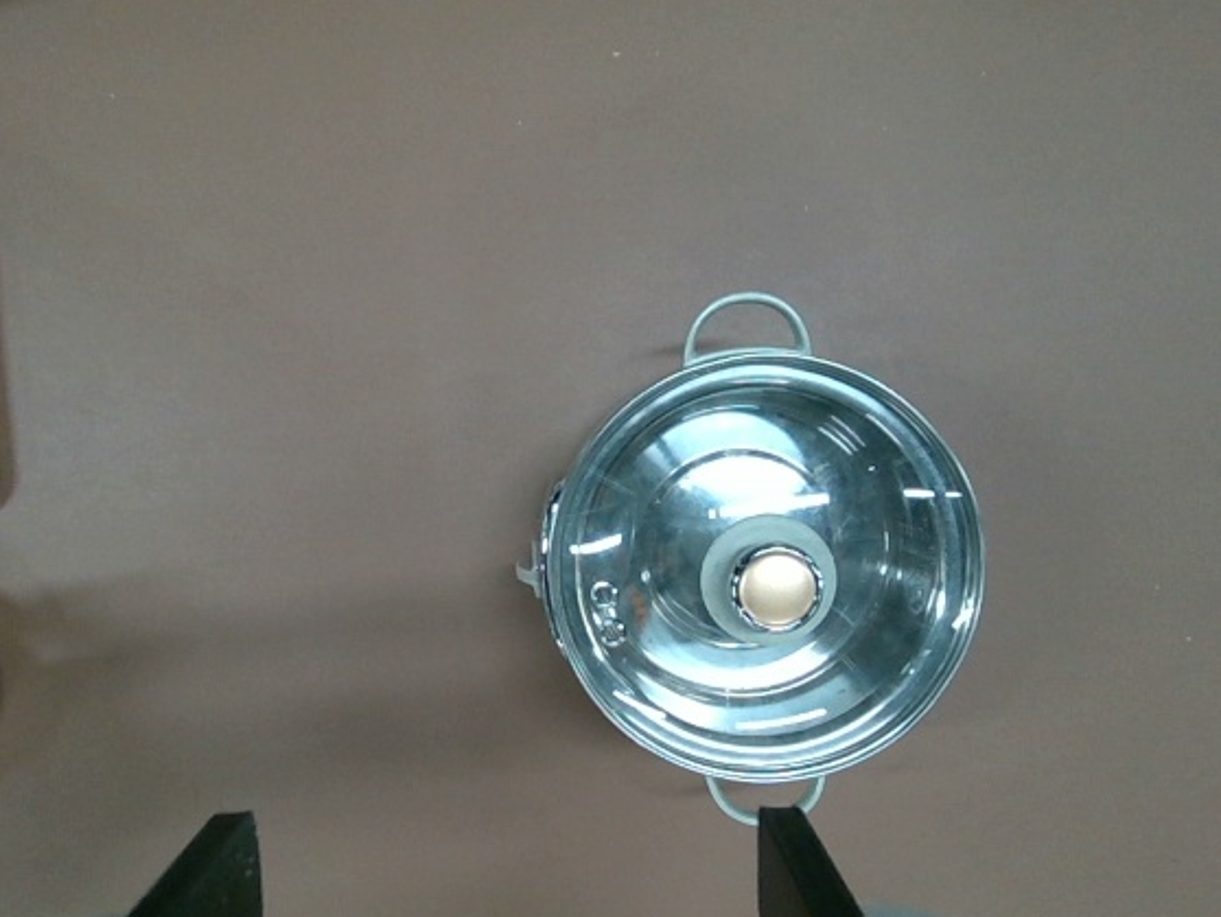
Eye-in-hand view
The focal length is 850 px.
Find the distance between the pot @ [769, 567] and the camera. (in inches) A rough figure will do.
16 in
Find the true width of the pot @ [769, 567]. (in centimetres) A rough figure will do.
24 cm
